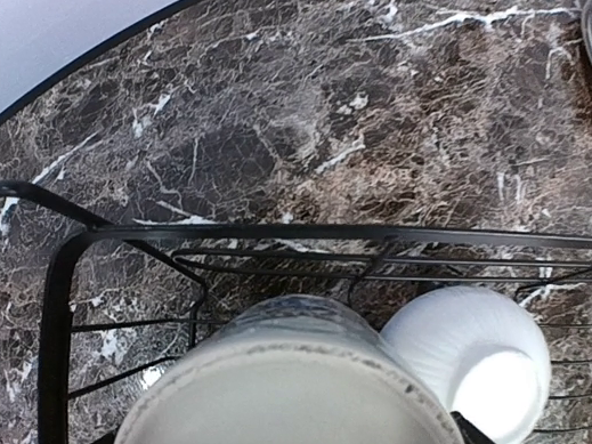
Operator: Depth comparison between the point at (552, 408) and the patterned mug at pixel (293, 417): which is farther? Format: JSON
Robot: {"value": "point at (552, 408)"}
